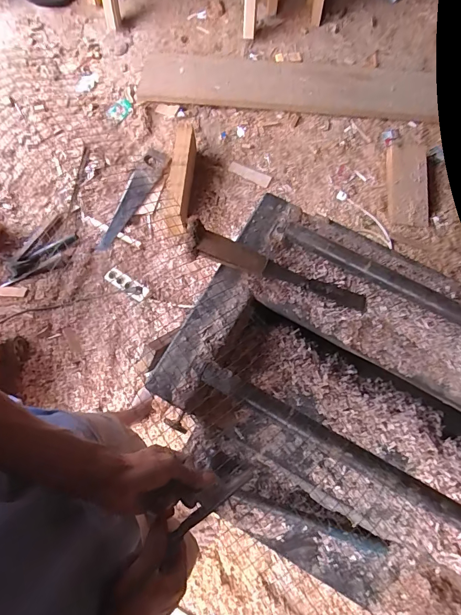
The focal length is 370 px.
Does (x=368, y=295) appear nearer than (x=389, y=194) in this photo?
Yes

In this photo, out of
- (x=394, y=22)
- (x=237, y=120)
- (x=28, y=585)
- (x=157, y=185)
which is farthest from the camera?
(x=394, y=22)

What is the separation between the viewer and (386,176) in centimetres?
161.6

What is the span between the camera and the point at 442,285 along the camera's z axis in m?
0.61

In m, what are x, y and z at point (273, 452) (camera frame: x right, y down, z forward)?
(0.067, 0.228, 0.577)

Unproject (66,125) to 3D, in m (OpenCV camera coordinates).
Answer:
(-0.775, -0.860, 1.734)

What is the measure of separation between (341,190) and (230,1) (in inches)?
55.00

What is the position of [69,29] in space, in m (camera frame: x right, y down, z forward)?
(-0.867, -1.491, 1.965)

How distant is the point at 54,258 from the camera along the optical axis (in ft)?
4.88

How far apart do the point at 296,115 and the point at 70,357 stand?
57.20 inches

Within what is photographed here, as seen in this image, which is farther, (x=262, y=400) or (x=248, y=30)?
(x=248, y=30)

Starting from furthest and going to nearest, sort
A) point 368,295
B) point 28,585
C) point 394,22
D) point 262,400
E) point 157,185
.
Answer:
1. point 394,22
2. point 157,185
3. point 368,295
4. point 262,400
5. point 28,585

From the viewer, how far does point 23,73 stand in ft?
6.35

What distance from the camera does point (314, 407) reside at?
1.960 feet

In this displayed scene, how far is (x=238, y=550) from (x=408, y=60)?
226.0 centimetres

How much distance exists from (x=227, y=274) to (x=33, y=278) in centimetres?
115.9

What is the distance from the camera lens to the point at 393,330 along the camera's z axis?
0.58 m

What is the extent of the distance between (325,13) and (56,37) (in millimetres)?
1469

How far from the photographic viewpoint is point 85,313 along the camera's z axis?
4.601 feet

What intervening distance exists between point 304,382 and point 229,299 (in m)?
0.19

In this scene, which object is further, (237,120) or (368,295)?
(237,120)

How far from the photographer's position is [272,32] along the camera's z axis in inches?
74.55

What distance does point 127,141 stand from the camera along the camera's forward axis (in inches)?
70.45
